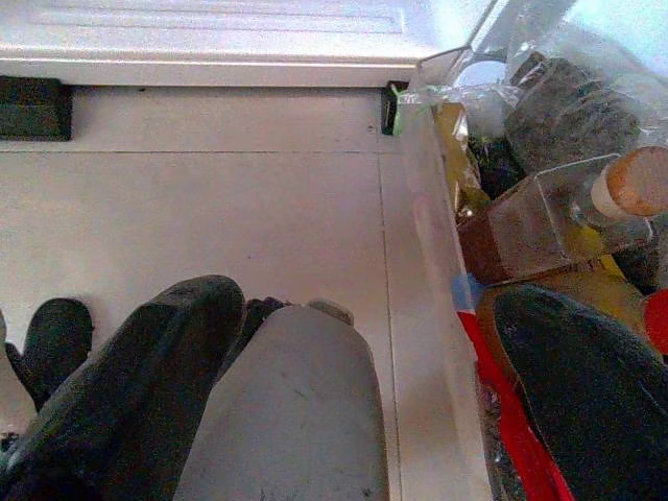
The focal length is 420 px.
What is the distance between point 129,218 and point 611,183, measured point to point? Answer in mm. Tell me briefly. Answer: Close to 523 millimeters.
From where this photo was taken, how far away is point 46,294? Answer in mm. Tell me briefly. Answer: Approximately 521 millimeters.
Report the depth value at point 129,218. Answer in mm. Tell me briefly. Answer: 543 millimeters, roughly.
